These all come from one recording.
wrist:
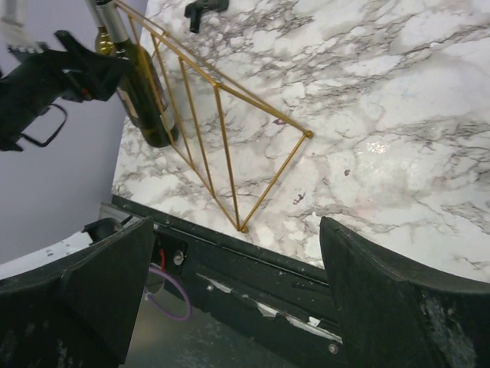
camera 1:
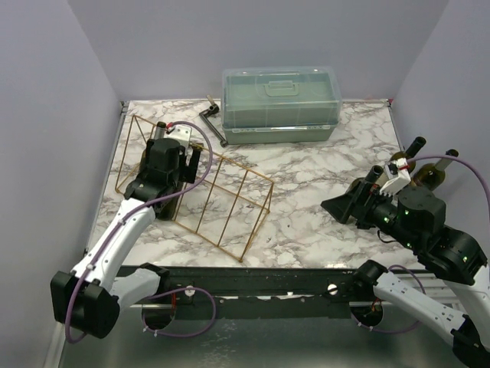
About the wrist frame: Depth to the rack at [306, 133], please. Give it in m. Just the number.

0.456

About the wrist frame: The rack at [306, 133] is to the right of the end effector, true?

Yes.

